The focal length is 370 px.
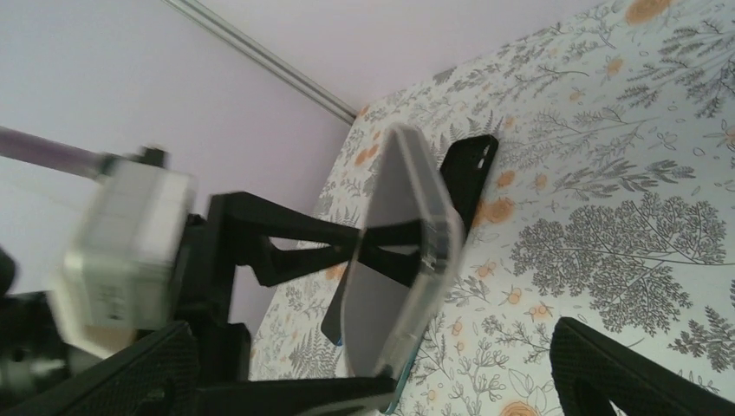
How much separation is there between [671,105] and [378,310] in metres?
0.307

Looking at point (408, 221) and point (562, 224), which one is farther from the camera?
point (562, 224)

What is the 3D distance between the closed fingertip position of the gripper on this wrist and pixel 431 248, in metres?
0.030

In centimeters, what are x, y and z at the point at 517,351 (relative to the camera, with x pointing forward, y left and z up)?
(31.0, -12.4, -11.7)

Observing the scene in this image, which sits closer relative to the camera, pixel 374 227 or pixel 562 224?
pixel 374 227

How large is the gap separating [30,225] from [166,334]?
2.520 ft

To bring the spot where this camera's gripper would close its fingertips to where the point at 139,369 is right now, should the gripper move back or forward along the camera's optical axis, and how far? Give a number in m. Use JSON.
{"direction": "back", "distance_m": 0.022}

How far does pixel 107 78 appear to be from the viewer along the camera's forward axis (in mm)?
684

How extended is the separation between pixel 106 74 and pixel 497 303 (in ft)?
2.539

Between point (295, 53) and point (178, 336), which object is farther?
point (295, 53)

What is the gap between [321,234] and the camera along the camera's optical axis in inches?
7.77

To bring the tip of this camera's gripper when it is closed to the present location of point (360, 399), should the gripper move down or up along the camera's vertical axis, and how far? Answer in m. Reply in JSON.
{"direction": "down", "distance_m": 0.039}

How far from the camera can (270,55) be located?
2.672 feet

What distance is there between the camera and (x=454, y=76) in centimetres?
59.7

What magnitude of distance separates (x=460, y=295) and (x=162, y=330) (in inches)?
13.34

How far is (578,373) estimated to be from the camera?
8.3 centimetres

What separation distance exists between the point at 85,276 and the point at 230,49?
80.1 cm

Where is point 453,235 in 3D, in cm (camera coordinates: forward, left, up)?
(10.8, -2.4, -0.7)

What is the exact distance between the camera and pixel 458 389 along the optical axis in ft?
1.110

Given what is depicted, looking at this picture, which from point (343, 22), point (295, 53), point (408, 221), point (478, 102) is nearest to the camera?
point (408, 221)

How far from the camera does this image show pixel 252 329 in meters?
0.827

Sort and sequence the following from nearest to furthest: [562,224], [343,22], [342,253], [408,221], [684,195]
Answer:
[408,221] < [342,253] < [684,195] < [562,224] < [343,22]

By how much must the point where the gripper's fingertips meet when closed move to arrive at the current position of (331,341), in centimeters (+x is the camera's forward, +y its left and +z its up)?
(44.5, 5.7, -15.6)

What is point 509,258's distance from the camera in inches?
14.10

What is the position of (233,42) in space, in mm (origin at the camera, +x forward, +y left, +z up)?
(780, 286, 355)

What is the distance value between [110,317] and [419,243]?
112 millimetres

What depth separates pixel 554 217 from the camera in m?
0.339
